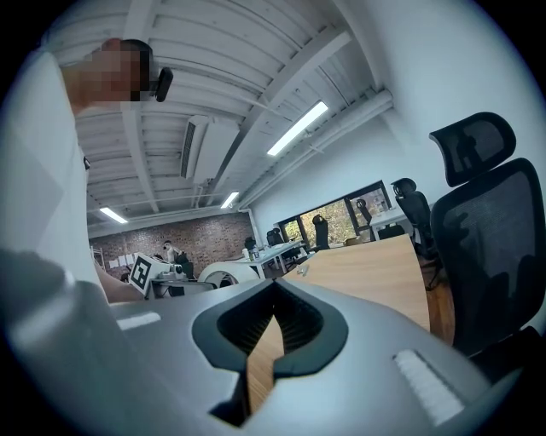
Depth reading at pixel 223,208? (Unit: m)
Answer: Around 4.37 meters.
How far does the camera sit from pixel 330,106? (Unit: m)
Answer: Around 1.89 meters.
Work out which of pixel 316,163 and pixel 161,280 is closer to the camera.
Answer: Pixel 161,280.
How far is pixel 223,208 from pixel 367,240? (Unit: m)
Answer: Around 4.38 meters.
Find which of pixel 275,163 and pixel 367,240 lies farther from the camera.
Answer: Pixel 275,163.
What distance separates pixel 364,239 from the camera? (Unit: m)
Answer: Around 2.60 meters.
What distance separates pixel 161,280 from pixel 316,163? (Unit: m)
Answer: Around 3.40 meters.
